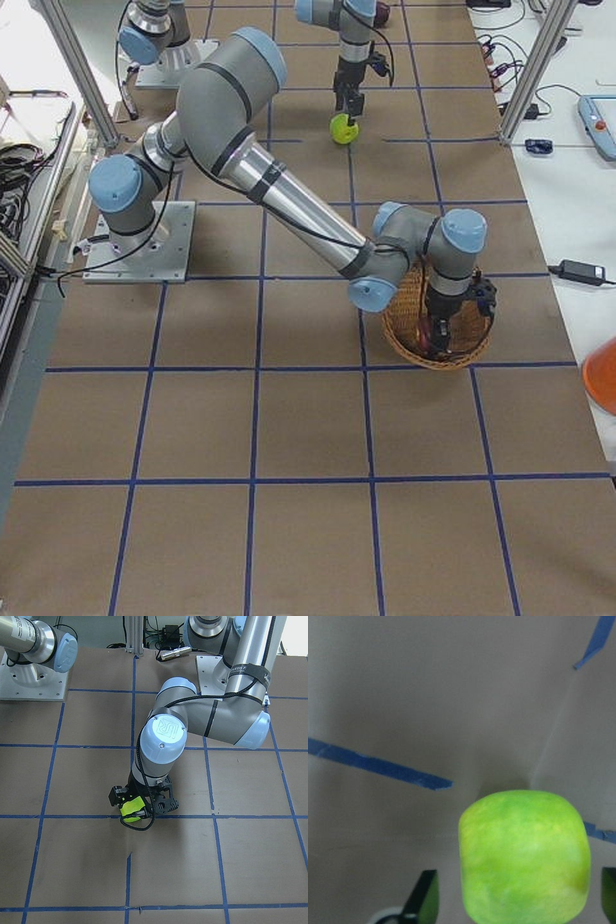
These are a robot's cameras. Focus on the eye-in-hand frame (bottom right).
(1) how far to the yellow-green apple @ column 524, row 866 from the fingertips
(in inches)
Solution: ~0.7 in
